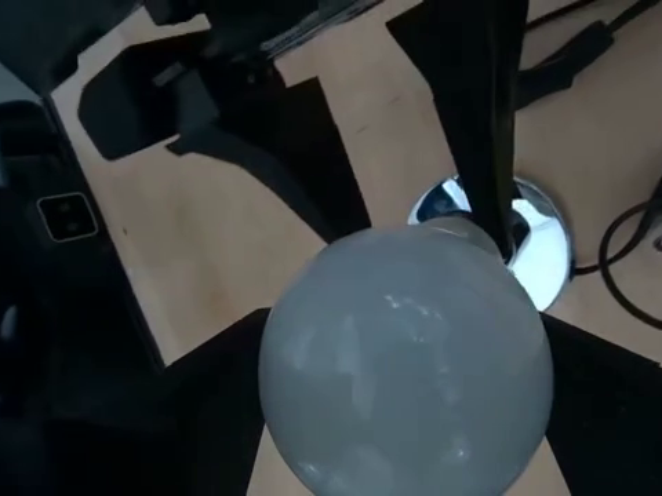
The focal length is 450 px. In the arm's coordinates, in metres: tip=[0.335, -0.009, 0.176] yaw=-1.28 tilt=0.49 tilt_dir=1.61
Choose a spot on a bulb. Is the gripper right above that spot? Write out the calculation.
Bulb: at (408, 380)
Going straight down, the gripper lands at: (397, 326)
Offset right in the picture ~ 0.014 m
Offset up in the picture ~ 0.004 m
Picture right, in the arm's axes = (cos(yaw), sin(yaw)) = (cos(-1.28), sin(-1.28)) = (0.287, -0.958)
Picture up, in the arm's axes = (-sin(yaw), cos(yaw)) = (0.958, 0.287)
Move = offset right * picture right + offset up * picture up = 0.014 * (0.287, -0.958) + 0.004 * (0.958, 0.287) = (0.008, -0.012) m
Target = tip + move = (0.335, -0.009) + (0.008, -0.012) = (0.343, -0.021) m
Length of the move = sqrt(0.008**2 + (-0.012)**2) = 0.014 m
Lined up (within 0.02 m)? 0.014 < 0.02, so yes
